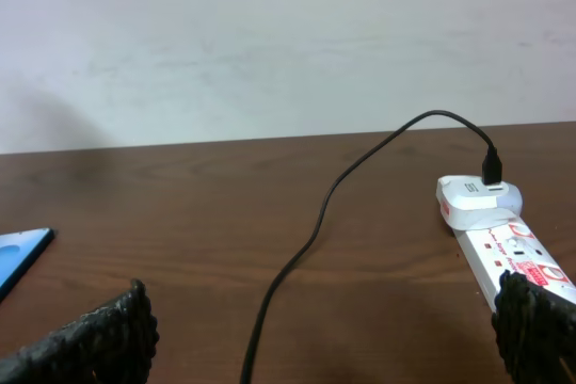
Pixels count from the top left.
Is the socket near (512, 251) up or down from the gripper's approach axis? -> Down.
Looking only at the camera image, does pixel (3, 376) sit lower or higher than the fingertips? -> Lower.
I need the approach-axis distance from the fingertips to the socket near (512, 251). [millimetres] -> 177 mm.
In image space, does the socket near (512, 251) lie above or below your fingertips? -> Above.
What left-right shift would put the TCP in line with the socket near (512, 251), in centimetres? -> Right by 16.7 cm.
